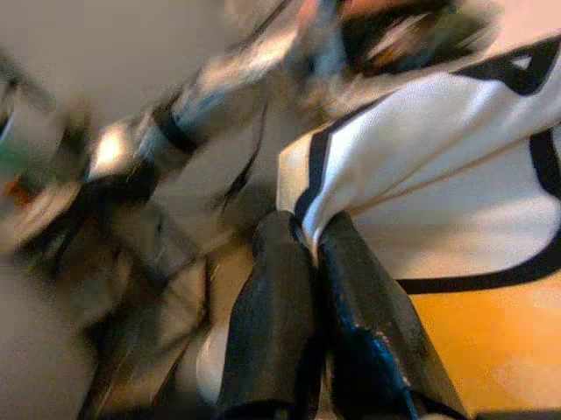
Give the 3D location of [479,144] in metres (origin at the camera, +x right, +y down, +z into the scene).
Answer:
(0.054, -0.017, 0.096)

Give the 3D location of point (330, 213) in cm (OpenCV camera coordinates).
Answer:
(1.2, 0.2, 8.4)

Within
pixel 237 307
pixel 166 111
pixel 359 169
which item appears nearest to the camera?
pixel 237 307

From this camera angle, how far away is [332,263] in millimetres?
68

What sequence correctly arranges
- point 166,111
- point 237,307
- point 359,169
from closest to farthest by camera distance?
1. point 237,307
2. point 359,169
3. point 166,111

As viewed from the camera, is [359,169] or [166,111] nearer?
[359,169]

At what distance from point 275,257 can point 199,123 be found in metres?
0.279

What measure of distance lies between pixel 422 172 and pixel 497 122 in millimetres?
25

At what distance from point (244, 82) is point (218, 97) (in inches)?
1.09

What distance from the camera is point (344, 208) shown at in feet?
0.288

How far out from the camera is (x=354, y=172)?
0.088 metres

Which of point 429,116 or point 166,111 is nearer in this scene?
point 429,116

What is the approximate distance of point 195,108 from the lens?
319mm

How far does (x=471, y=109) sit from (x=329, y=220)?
50mm

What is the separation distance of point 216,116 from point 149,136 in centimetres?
6.4

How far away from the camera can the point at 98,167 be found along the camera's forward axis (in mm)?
315

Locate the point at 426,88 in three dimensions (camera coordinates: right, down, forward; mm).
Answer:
(40, -32, 96)

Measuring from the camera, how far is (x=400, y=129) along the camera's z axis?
91 mm

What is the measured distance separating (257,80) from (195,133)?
79mm

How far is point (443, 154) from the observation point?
96mm

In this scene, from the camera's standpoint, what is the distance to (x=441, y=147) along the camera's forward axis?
0.094m

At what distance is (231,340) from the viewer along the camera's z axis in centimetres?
6.4
